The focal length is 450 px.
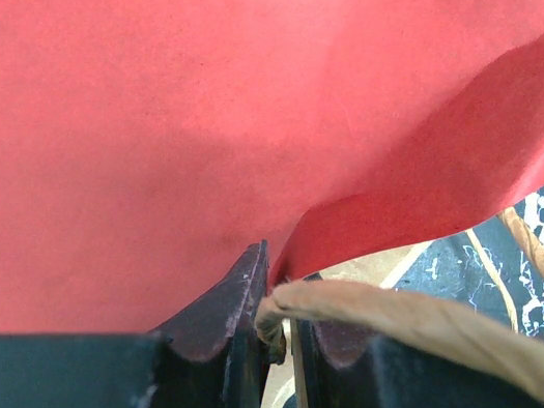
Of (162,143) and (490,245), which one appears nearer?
(162,143)

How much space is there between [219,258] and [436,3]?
0.539ft

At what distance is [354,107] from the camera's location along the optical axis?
0.220m

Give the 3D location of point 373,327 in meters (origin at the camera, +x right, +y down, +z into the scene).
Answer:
(0.018, 0.021, 0.077)

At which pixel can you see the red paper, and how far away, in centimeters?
(216, 122), 22.7 centimeters

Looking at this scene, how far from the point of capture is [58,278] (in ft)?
0.791

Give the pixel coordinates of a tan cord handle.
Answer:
(474, 344)

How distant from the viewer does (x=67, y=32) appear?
0.224m

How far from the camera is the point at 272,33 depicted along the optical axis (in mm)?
218

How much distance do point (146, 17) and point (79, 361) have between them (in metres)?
0.220

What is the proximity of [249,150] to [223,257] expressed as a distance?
0.187 feet

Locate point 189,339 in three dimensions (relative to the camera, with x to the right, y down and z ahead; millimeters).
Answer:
(-14, 22, 75)

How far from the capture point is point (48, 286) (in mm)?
241

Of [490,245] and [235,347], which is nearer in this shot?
[235,347]

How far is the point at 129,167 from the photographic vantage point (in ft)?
0.774

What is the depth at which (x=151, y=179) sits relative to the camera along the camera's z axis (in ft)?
0.772

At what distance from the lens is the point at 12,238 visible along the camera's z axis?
241mm

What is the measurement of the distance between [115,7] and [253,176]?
0.353ft

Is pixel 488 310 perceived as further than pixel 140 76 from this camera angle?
Yes
